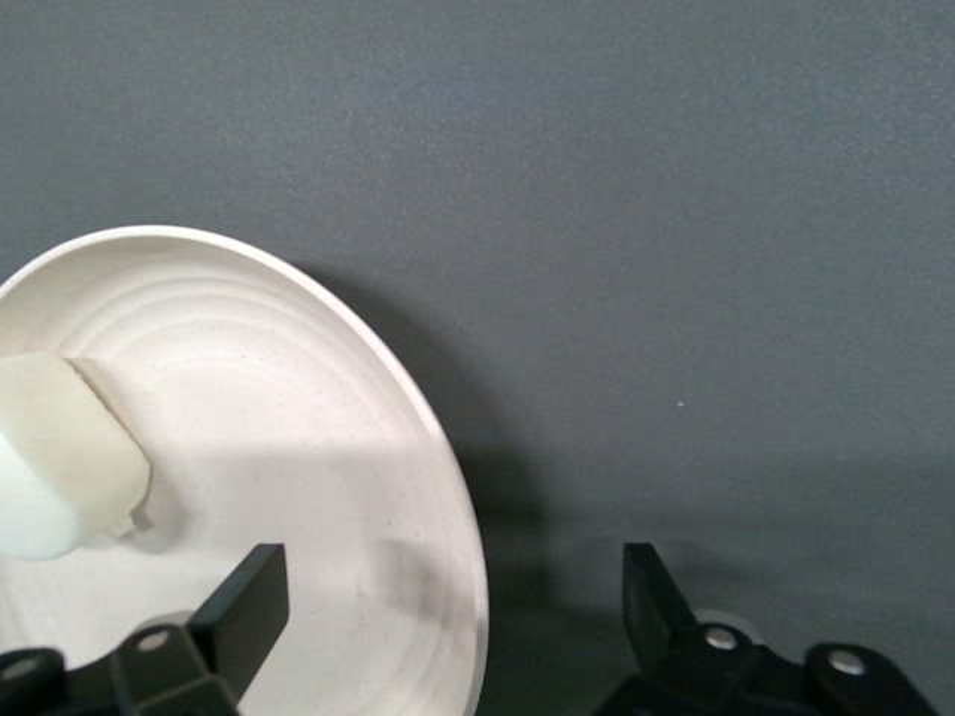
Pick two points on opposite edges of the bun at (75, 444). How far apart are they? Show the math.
Physical size ≈ 5.4 cm
Opposite edges: (75, 370), (75, 548)
Apparent size = 548 − 370 = 178 px
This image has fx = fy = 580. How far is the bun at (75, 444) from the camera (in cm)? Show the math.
Distance from the camera = focal length × physical size ÷ apparent size = 580 × 5.4 ÷ 178 = 17.6 cm
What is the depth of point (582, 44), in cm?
15.3
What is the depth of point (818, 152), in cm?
14.2
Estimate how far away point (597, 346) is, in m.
0.16
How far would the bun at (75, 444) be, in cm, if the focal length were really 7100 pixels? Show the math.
Distance from the camera = focal length × physical size ÷ apparent size = 7100 × 5.4 ÷ 178 = 215.4 cm
